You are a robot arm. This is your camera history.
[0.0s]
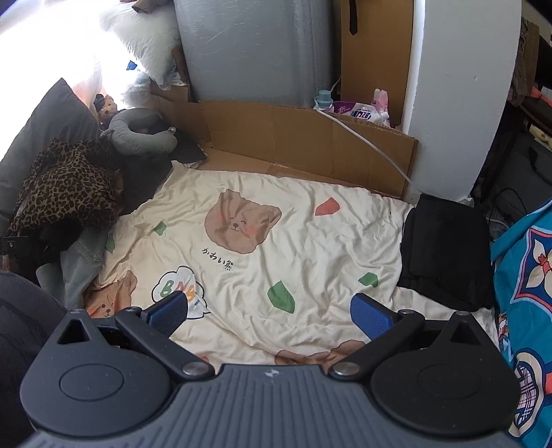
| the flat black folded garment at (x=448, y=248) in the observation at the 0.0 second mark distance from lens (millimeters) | 528 |
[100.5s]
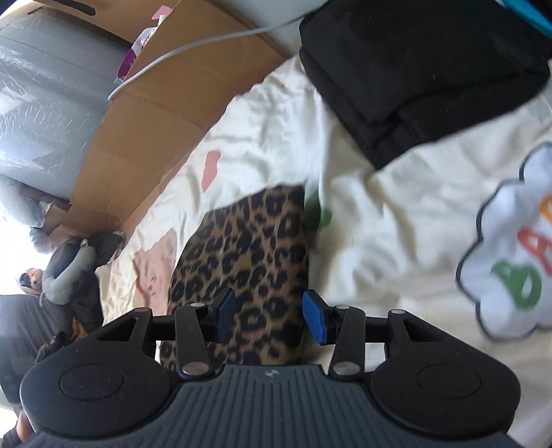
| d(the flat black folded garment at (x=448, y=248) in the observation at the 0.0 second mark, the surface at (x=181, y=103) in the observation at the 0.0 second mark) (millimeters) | 1019 |
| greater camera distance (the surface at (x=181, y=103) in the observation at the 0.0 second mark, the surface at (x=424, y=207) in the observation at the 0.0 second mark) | surface at (x=181, y=103) in the observation at the 0.0 second mark |
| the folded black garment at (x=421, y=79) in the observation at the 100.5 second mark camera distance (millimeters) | 159 |
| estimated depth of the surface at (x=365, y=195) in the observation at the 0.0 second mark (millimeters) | 693 |
